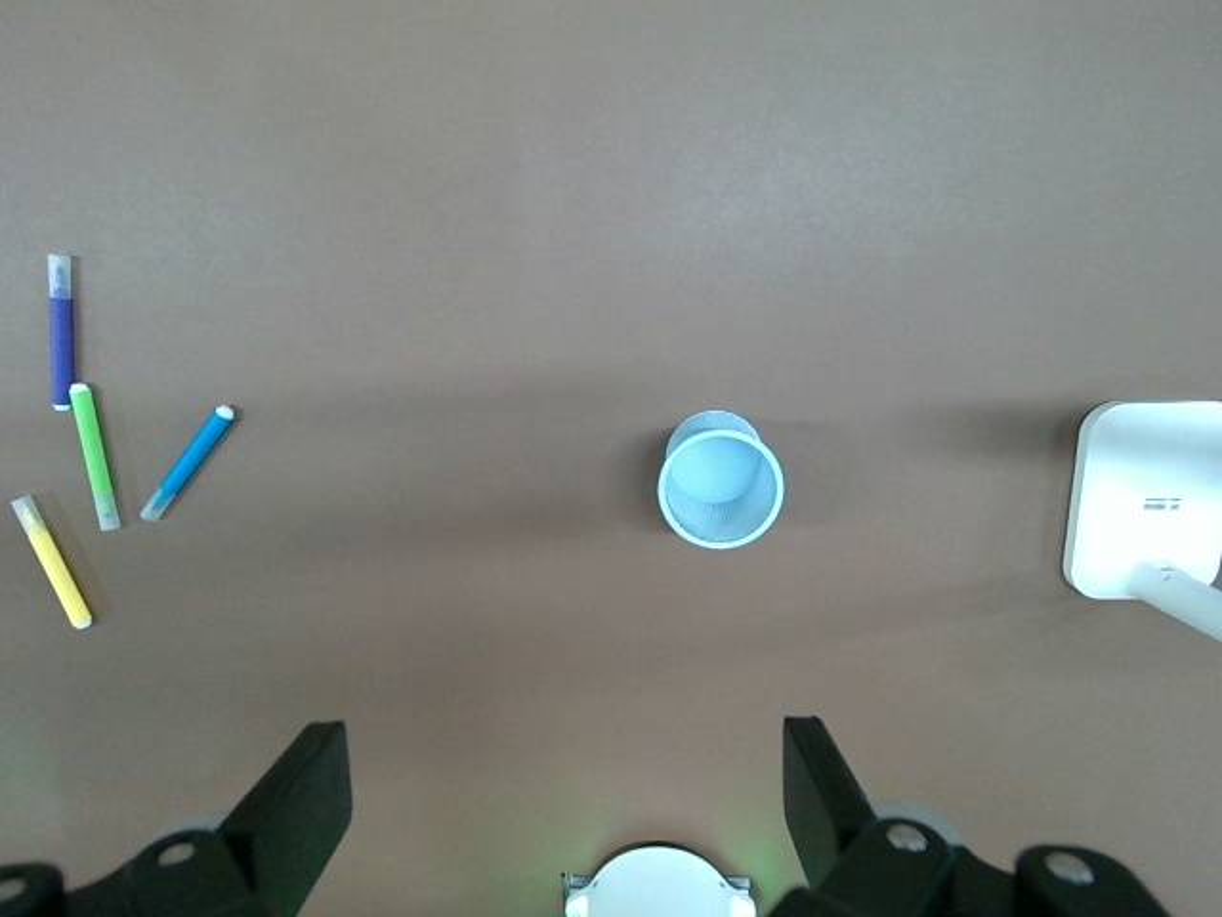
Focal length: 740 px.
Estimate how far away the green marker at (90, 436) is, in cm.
65.6
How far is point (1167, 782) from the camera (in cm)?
68.4
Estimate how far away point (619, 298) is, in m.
0.602
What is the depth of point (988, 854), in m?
0.713
